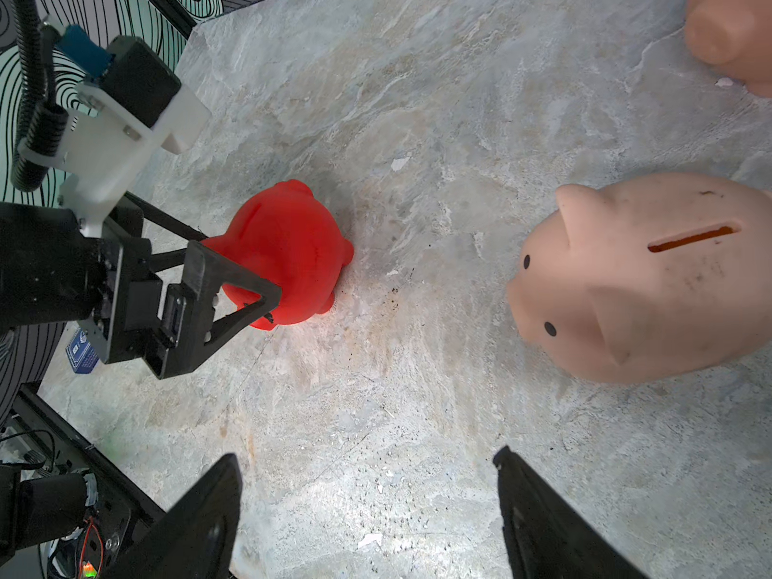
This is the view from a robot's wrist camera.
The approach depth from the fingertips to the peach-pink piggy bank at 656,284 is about 2.6 in.
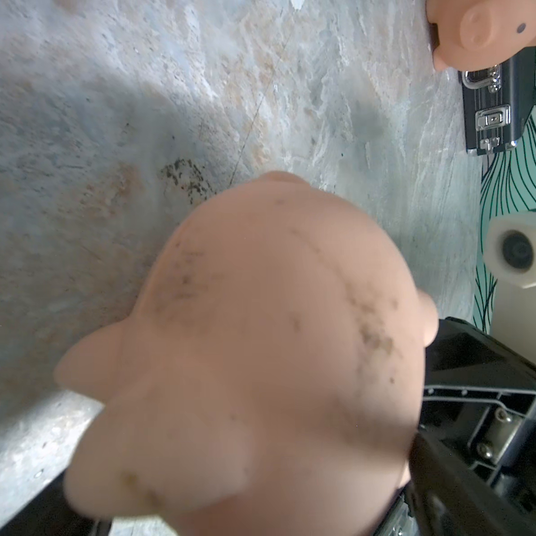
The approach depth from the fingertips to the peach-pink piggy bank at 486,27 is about 11.9 in.
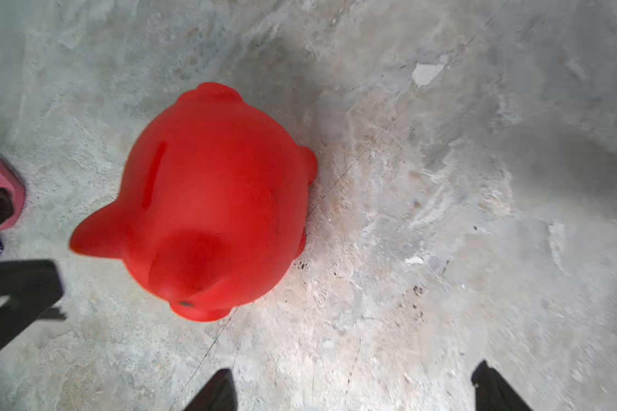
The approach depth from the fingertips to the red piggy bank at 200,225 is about 3.3 in.
